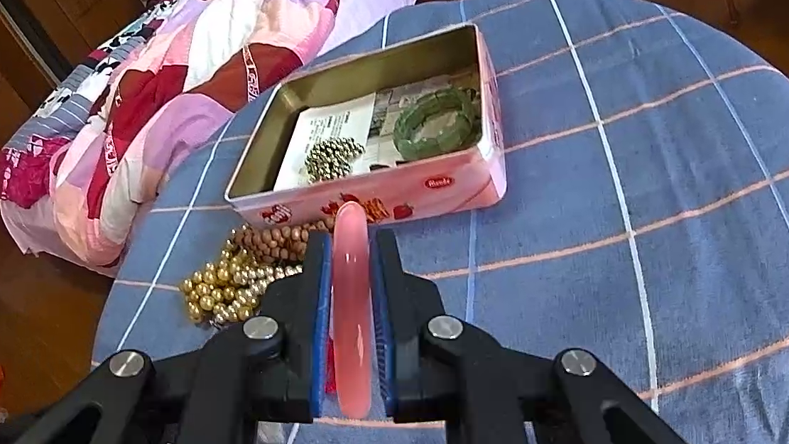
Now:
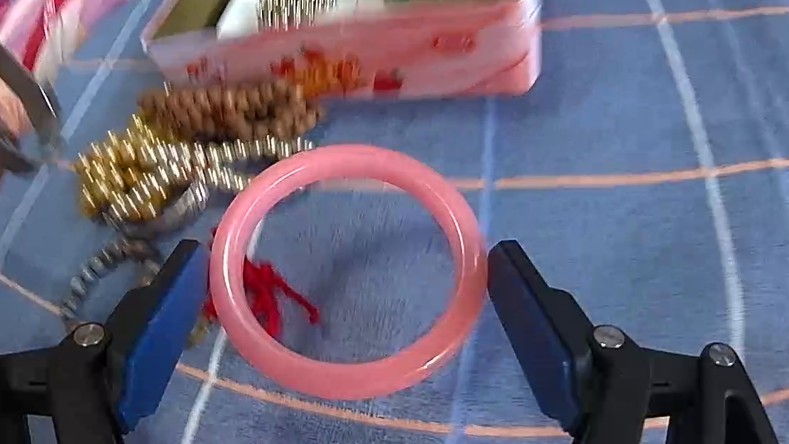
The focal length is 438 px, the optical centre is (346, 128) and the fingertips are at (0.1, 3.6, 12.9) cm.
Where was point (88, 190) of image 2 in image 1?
[195, 304]
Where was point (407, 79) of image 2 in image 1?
[414, 208]
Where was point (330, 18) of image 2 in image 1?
[359, 170]
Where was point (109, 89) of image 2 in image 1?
[190, 227]
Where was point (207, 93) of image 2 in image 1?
[281, 231]
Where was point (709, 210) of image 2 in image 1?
[629, 260]
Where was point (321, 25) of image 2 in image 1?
[353, 178]
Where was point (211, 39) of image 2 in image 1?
[277, 191]
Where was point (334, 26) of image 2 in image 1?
[362, 178]
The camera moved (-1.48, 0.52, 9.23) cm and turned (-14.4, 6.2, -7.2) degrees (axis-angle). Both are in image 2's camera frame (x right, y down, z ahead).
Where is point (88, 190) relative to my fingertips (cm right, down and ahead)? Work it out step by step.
Same point in image 1: (195, 304)
Lens distortion: too large to triangulate
Estimated depth ≈ 21.0 cm
Right of the camera ≈ -14.3 cm
Down from the camera ≈ 3.4 cm
From the fingertips = (right, down, depth) - fingertips = (-14.3, 3.4, 21.0) - (0.1, 3.6, 12.9) = (-14.4, -0.2, 8.1) cm
Is that point where the fingertips would close? no
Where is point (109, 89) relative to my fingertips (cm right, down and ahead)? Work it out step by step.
Same point in image 1: (190, 227)
Lens distortion: too large to triangulate
Estimated depth ≈ 27.9 cm
Right of the camera ≈ -16.9 cm
Down from the camera ≈ -2.8 cm
From the fingertips = (right, down, depth) - fingertips = (-16.9, -2.8, 27.9) - (0.1, 3.6, 12.9) = (-17.0, -6.4, 15.0) cm
Is that point where the fingertips would close? no
